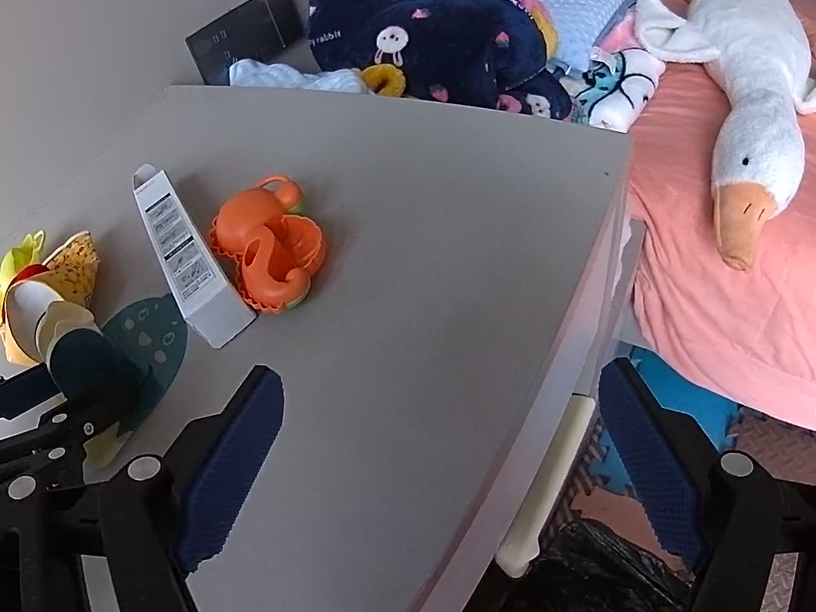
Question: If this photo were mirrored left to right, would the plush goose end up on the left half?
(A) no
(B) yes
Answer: B

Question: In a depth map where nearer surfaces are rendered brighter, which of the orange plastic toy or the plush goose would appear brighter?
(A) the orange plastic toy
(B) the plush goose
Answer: A

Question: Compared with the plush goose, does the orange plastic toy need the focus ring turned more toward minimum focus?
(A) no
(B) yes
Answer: B

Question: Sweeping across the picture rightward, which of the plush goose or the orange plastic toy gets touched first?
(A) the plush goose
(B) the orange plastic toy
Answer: B

